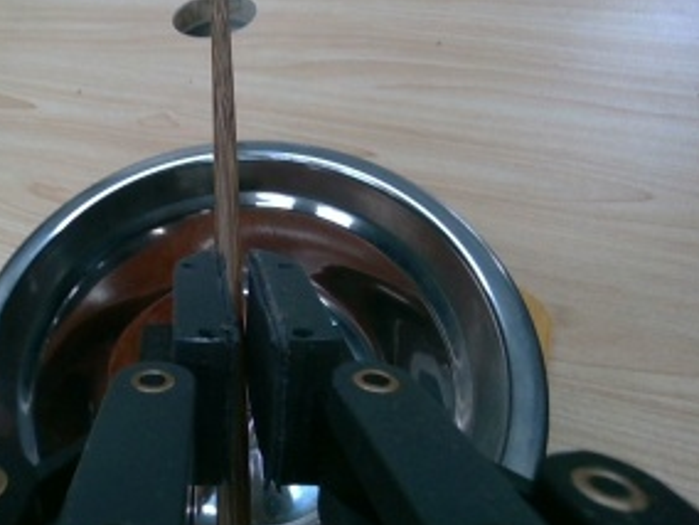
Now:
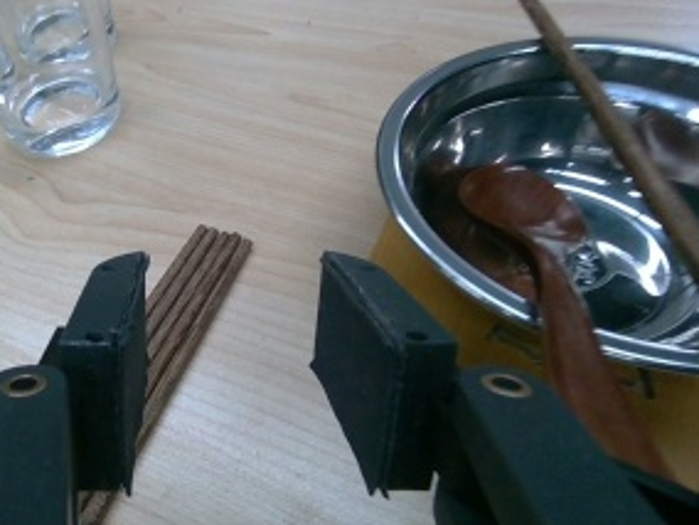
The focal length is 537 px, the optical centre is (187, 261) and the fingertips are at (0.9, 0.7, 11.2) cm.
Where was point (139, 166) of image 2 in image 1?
out of view
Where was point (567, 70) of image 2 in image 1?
[217, 185]
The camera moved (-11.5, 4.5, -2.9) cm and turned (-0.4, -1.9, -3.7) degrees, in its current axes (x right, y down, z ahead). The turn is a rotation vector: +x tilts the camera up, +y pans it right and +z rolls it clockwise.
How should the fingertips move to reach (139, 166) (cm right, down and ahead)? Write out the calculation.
Match in image 1: out of view, so can't triangulate
Depth by eye ≈ 26.2 cm
Right of the camera = (x - centre x) × depth / focal length = (139 - 187) × 26.2 / 537 = -2.3 cm
Down from the camera = (y - centre y) × depth / focal length = (166 - 261) × 26.2 / 537 = -4.6 cm
Offset = (right, down, depth) - fingertips = (-2.3, -4.6, 26.2) - (0.9, 0.7, 11.2) = (-3.2, -5.3, 15.0) cm
Between the fingers? no
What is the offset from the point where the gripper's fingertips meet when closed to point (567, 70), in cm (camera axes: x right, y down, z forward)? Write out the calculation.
Match in image 1: (217, 185)
Lens distortion: small
Corrected for the turn = (217, 185) rotated by (0.4, 1.9, 3.7) degrees = (240, 184)
Disparity in x = 240 - 567 = -327 px
Pixels from centre = 240 - 187 = 53 px
Depth = (focal length × move right - pixels from centre × move ahead) / disparity = (537 × (-11.5) - 53 × (-2.9)) / (-327) = (-6175.5 - (-153.7)) / (-327) = -6021.8 / (-327) = 18.4 cm
Right of the camera ≈ 13.2 cm
Down from the camera ≈ -6.6 cm
Offset = (right, down, depth) - fingertips = (13.2, -6.6, 18.4) - (0.9, 0.7, 11.2) = (12.3, -7.3, 7.2) cm
Between the fingers? no
